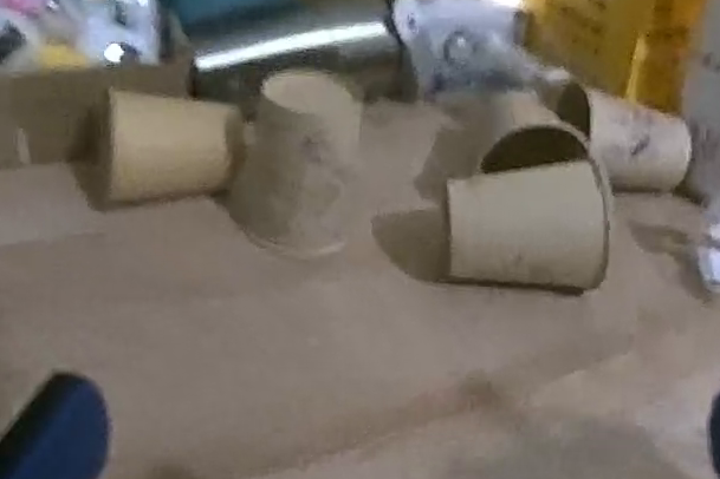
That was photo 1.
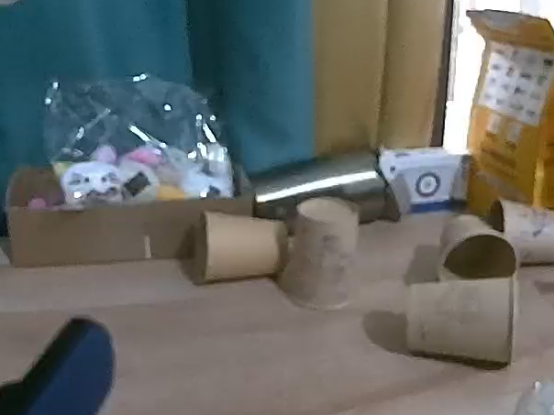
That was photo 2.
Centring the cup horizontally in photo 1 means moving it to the left.
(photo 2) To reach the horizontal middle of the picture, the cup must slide left.
